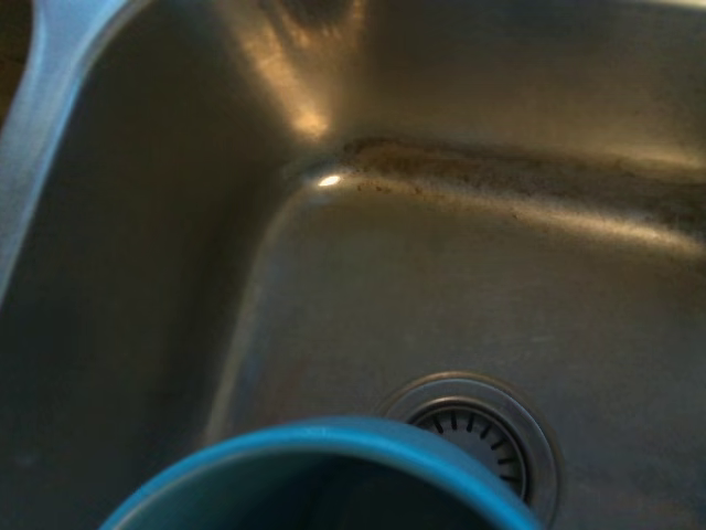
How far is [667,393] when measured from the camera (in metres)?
0.321

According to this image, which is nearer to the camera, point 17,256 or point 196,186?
point 17,256

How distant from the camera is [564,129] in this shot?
0.337 meters

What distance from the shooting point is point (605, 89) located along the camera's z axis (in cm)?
30.3

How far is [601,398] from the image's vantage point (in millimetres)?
326

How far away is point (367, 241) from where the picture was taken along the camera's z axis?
14.60 inches

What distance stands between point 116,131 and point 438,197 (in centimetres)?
17.0

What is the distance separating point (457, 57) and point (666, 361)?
0.178m

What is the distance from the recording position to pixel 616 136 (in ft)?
1.087

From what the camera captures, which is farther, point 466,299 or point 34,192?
point 466,299

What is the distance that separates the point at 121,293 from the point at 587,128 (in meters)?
0.242

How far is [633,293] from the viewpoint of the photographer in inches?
13.15

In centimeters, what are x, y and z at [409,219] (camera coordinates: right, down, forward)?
(2.7, -2.8, 36.8)

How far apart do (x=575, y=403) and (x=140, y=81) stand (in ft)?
0.829

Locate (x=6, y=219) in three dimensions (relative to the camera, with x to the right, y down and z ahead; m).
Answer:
(-0.141, -0.020, 0.264)

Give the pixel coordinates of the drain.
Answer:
(474, 433)

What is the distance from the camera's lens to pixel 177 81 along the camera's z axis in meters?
0.305
